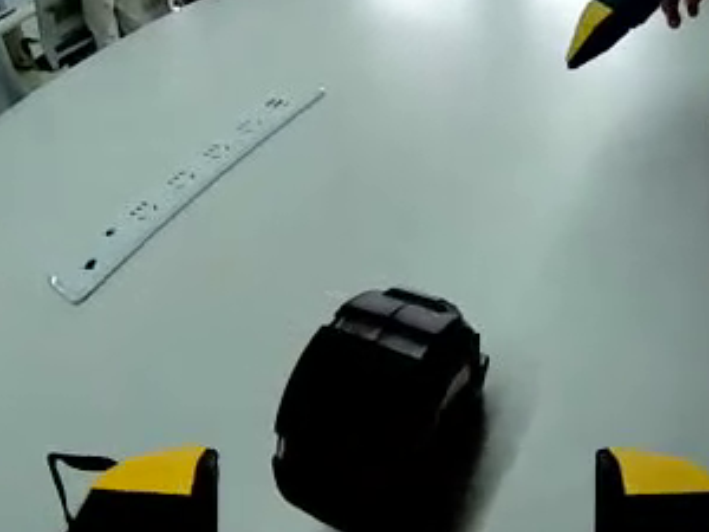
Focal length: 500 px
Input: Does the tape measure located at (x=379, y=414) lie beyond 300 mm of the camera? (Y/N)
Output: N
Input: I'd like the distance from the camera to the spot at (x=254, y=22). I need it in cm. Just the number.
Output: 70.1
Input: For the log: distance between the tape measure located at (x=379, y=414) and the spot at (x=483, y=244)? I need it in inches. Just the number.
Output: 6.6
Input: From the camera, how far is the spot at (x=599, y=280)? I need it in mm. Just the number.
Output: 243
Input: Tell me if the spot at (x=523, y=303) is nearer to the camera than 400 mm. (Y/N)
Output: Y
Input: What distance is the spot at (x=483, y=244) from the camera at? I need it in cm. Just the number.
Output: 27.9
